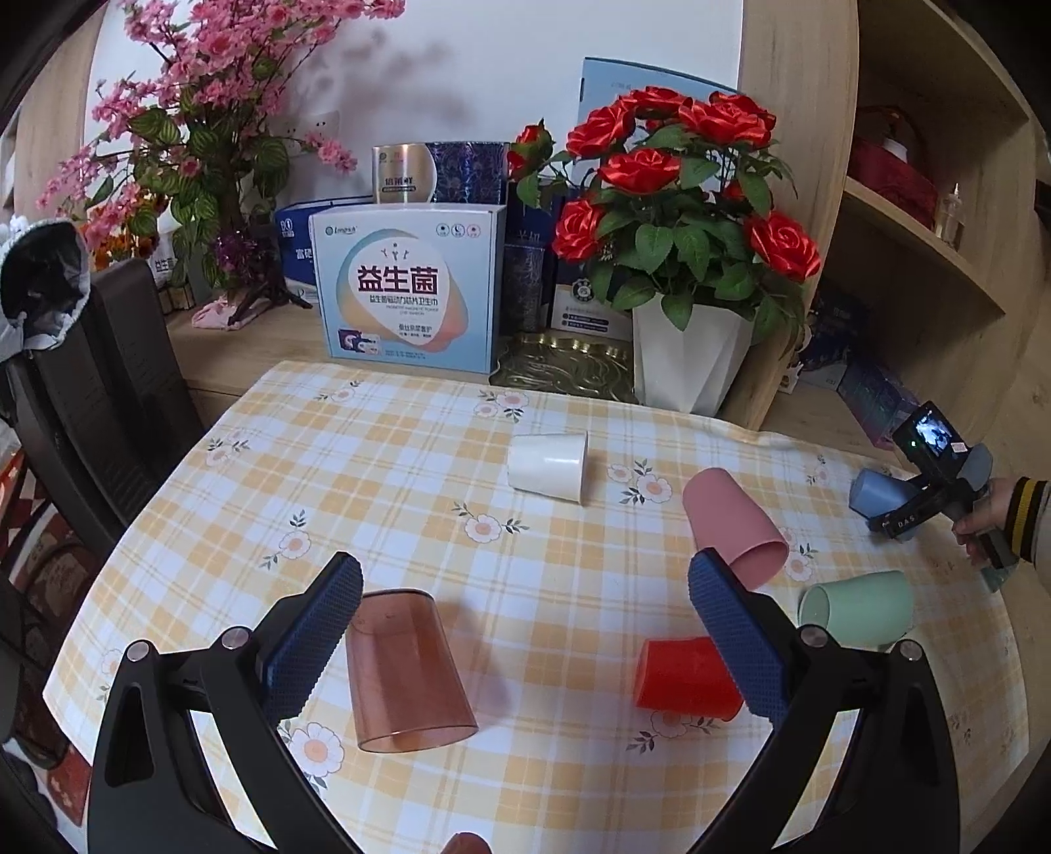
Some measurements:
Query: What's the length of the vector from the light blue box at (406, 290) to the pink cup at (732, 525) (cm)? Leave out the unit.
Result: 48.9
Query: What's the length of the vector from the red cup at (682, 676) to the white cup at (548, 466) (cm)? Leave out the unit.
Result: 20.4
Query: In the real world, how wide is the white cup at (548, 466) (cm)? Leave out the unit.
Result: 6.8
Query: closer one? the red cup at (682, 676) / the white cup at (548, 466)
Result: red cup
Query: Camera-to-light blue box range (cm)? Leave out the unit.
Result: 52.3
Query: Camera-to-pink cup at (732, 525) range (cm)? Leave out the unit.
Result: 29.2
